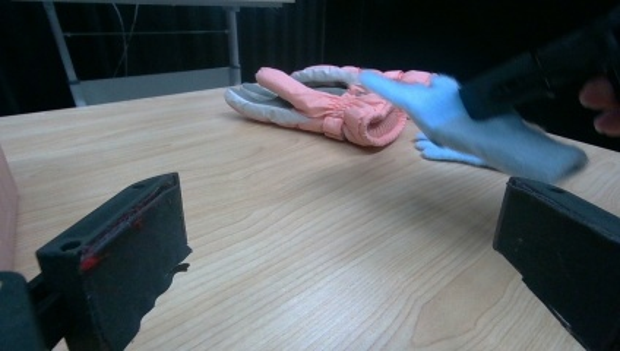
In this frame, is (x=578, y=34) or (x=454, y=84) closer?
(x=578, y=34)

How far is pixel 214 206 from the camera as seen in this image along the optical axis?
0.754 feet

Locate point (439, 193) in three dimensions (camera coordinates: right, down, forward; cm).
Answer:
(10.4, 1.4, 25.6)

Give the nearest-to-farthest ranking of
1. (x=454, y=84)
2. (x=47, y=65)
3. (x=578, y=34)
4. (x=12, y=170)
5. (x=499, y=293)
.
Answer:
(x=578, y=34), (x=499, y=293), (x=454, y=84), (x=12, y=170), (x=47, y=65)

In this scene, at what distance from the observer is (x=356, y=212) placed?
0.229 metres

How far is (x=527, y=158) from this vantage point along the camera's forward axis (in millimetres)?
182

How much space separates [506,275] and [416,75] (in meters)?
0.304

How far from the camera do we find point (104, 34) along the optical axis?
54.73 inches

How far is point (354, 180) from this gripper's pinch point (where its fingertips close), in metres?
0.159

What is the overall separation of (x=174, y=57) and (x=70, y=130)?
138.9 cm

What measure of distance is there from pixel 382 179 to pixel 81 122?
0.350 meters

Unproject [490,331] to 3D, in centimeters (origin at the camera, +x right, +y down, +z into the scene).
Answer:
(8.5, 7.3, 14.9)

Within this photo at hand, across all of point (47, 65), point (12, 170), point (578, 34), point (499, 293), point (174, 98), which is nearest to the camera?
point (578, 34)

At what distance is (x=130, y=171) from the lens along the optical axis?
270mm

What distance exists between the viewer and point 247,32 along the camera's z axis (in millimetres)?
1668

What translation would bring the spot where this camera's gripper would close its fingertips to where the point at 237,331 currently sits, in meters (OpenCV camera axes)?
(-0.043, 0.063, 0.031)

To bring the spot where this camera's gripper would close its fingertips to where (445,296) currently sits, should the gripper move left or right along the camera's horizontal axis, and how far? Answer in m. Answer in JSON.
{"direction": "right", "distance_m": 0.061}

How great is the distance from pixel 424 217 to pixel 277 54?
1.731 meters

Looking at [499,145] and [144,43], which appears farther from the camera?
[144,43]

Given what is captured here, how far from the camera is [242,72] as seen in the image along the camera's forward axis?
1723 mm

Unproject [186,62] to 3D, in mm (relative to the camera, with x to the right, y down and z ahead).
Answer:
(-623, -573, 1592)

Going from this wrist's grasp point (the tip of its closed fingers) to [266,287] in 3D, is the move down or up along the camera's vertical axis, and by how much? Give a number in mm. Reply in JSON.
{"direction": "down", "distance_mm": 51}

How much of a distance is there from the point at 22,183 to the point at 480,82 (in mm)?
336

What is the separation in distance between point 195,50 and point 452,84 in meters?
1.637

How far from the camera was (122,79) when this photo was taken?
54.41 inches

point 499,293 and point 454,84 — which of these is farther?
point 454,84

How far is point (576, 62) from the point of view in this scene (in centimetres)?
13.8
